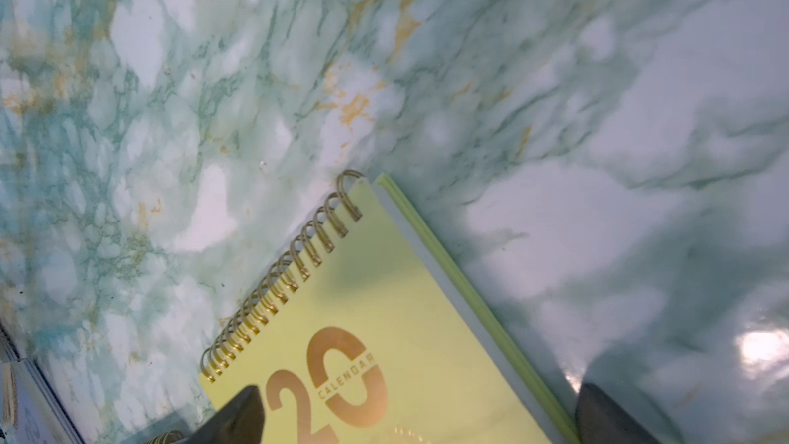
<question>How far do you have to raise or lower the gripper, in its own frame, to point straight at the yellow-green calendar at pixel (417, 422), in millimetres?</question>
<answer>Down 28 mm</answer>
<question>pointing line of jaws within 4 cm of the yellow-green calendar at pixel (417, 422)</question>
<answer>Yes</answer>
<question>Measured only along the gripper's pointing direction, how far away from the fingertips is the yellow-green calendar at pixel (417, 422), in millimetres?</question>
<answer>14 mm</answer>
